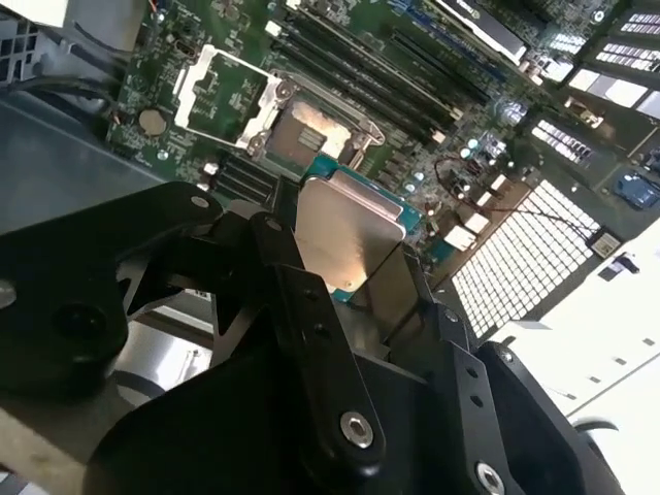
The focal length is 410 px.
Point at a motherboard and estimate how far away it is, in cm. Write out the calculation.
Position in the image: (414, 92)
Endpoints: (111, 126), (518, 126)
Size in pixels = 518 - 111 = 407 px
True size ≈ 32.6 cm
Depth = focal length * true size / size in pixels = 410 * 32.6 / 407 = 32.8 cm
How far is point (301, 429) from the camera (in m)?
0.062
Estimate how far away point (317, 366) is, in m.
0.069
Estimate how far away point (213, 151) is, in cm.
33.3
